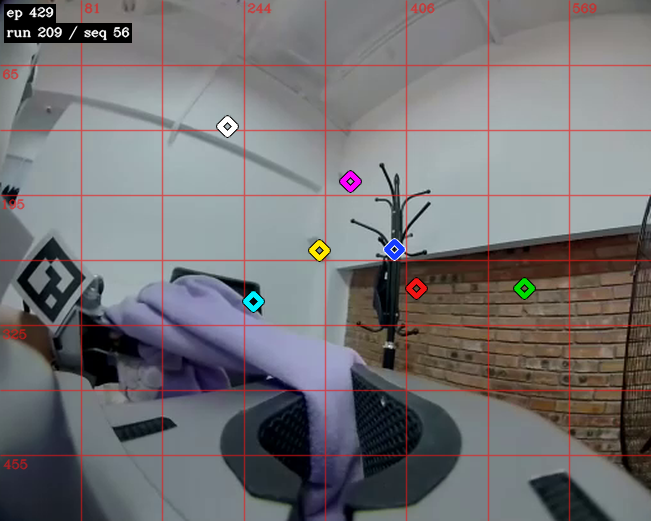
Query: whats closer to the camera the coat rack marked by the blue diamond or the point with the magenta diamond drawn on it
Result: the coat rack marked by the blue diamond
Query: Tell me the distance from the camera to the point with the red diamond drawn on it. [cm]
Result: ~106.3cm
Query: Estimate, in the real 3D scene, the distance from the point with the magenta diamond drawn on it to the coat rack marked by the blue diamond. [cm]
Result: ~109.4cm
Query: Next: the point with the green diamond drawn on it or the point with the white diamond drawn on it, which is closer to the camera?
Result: the point with the green diamond drawn on it
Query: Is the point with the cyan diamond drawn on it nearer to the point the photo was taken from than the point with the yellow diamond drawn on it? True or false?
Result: true
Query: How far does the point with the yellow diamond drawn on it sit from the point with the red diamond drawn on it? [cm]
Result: ~81.5cm
